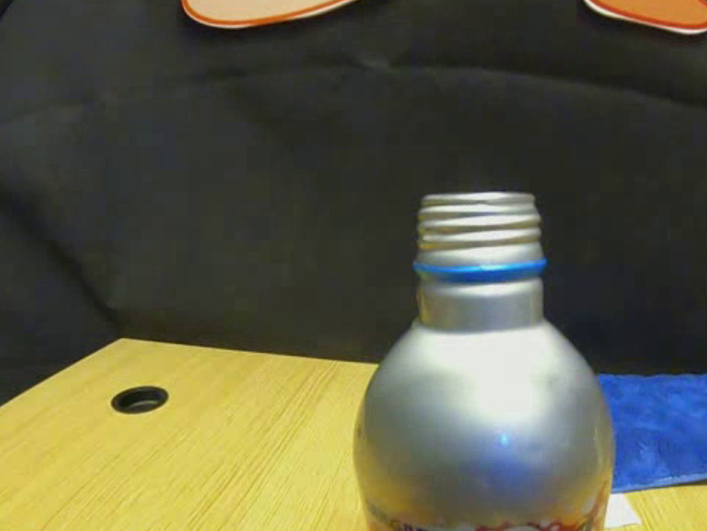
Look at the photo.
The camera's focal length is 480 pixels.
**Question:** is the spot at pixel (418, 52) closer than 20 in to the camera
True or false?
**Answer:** True

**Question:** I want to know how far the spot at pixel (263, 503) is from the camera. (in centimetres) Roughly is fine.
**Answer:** Around 24 cm.

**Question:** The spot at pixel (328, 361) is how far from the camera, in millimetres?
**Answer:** Roughly 434 mm.

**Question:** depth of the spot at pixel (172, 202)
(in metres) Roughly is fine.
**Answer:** Looks like 0.42 m.

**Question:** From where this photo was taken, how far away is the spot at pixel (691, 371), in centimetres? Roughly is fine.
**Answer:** Roughly 35 cm from the viewpoint.

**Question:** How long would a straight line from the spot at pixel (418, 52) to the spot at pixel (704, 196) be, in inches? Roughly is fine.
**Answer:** Roughly 10 in in a straight line.

